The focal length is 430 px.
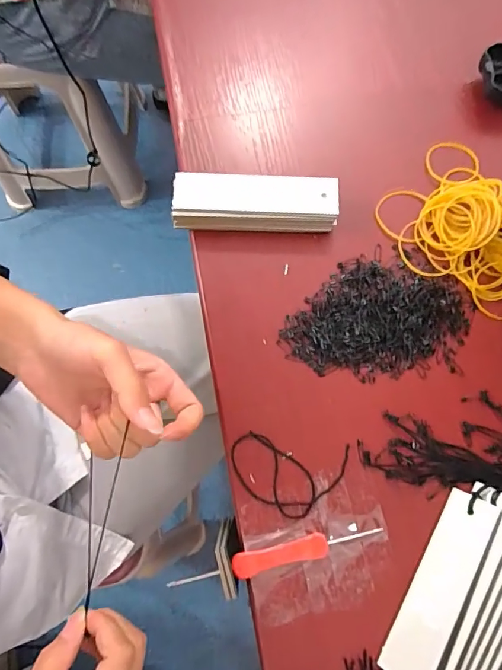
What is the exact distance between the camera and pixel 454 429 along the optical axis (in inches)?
12.70

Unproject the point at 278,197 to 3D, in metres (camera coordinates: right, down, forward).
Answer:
(0.021, -0.106, 0.335)

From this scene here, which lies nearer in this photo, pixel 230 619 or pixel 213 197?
pixel 213 197

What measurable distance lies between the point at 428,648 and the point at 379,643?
3.1cm

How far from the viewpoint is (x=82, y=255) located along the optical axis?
1.263 metres

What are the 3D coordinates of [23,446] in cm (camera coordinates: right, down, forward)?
(-22.0, 10.8, 41.8)

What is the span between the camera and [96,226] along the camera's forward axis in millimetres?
1212

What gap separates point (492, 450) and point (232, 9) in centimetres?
50.3

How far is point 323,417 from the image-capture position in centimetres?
32.4

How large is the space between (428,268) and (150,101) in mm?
1185

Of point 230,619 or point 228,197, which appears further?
point 230,619

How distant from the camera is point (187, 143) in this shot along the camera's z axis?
377 mm

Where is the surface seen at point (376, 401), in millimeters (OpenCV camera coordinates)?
(95, 50, 327)

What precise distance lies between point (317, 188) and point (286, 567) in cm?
27.7

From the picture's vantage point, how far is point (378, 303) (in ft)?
1.108

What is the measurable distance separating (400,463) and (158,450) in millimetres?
281

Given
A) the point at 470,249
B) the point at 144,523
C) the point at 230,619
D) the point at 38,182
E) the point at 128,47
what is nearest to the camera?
the point at 470,249

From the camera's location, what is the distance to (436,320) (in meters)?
0.339

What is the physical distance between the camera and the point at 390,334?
333 millimetres

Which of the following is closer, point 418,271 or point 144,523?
point 418,271

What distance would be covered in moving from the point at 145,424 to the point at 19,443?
236mm

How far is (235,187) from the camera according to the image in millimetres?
335

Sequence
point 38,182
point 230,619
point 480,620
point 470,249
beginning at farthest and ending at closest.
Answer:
point 38,182 → point 230,619 → point 470,249 → point 480,620
